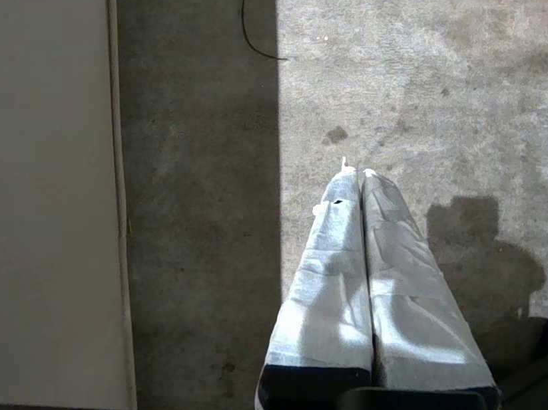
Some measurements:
**Question:** depth check: the spot at (82, 203) beyond the spot at (451, 258)? (yes/no)
**Answer:** No.

**Question:** Report the point-to-point distance between the spot at (415, 111) and the spot at (307, 6). Answer in a sentence.
**Answer:** As the crow flies, the spot at (415, 111) to the spot at (307, 6) is 17.8 cm.

**Question:** Depth of the spot at (307, 6) from the viewer? Answer in a sentence.
**Answer:** From the viewpoint of this photo, the spot at (307, 6) is 50.3 cm away.

**Question:** The spot at (46, 364) and the spot at (172, 313): which is further from the camera? Answer in a sentence.
**Answer:** Of the spot at (46, 364) and the spot at (172, 313), the one sitting further away is the spot at (172, 313).

**Question:** How far does the camera sit from the spot at (415, 111)? Answer in a sentence.
**Answer:** From where the picture was taken, the spot at (415, 111) is about 50.5 cm away.

**Question:** I'd like to know the distance between the spot at (172, 313) and the spot at (192, 149). Answer in a sentence.
**Answer:** The estimated distance from the spot at (192, 149) to the spot at (172, 313) is 21.2 cm.

**Question:** Checking: how far is the spot at (82, 203) from the spot at (451, 258)? Answer in a sentence.
**Answer:** From the spot at (82, 203) to the spot at (451, 258) it is 41.8 cm.

**Question:** Camera-to-spot at (192, 149) range? Answer in a sentence.
**Answer:** From the viewpoint of this photo, the spot at (192, 149) is 53.8 cm away.

